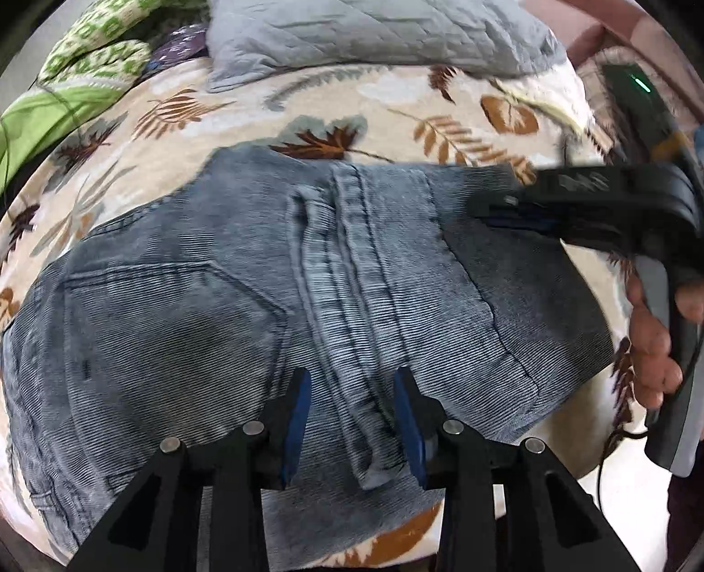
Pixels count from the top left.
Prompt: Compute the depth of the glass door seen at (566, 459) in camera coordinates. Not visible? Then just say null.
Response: null

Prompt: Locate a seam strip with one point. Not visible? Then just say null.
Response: (350, 336)

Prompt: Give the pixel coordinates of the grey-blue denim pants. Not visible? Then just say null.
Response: (242, 319)

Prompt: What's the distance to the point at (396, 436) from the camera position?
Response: 10.6 centimeters

